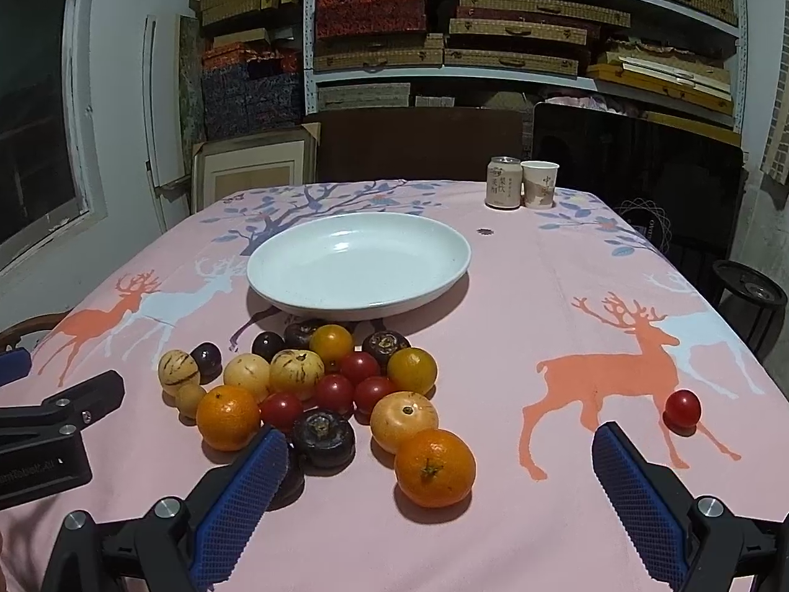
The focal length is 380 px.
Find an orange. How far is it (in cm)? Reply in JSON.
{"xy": [436, 468], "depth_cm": 18.9}
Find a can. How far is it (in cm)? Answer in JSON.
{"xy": [504, 183], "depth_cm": 64.8}
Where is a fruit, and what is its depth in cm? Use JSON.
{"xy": [311, 376], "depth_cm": 26.2}
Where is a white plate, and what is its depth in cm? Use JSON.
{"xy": [358, 264], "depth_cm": 45.8}
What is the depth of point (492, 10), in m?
1.152
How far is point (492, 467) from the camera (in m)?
0.232
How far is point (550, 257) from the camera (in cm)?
50.1
